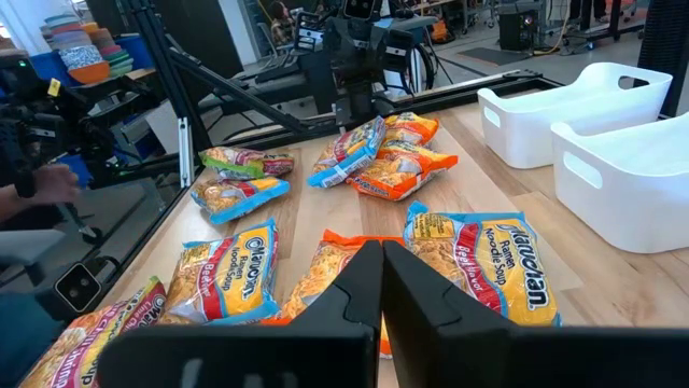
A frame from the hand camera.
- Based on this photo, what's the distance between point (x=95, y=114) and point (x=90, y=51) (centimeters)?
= 202.6
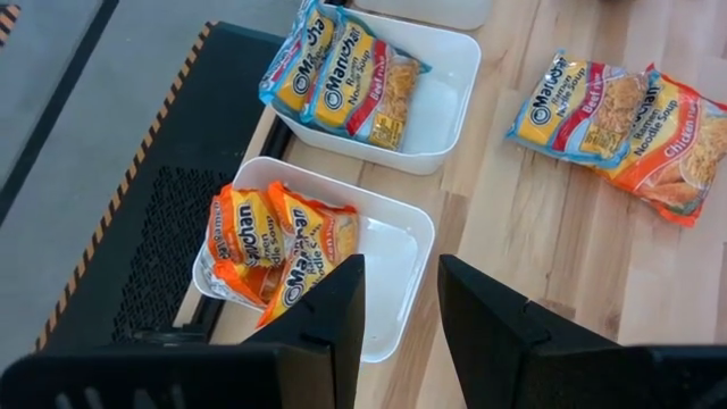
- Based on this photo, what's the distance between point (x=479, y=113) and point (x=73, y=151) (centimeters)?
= 163.1
